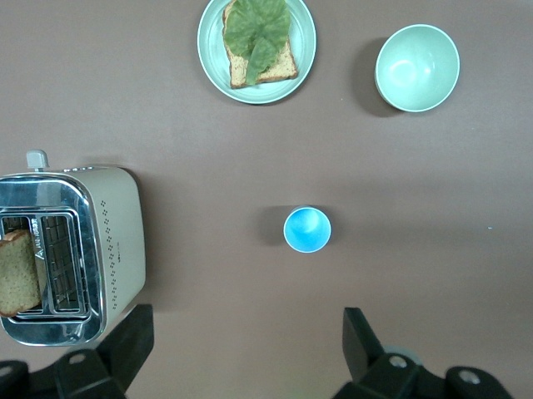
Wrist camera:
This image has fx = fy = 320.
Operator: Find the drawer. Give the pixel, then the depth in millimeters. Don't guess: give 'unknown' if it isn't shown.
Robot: unknown
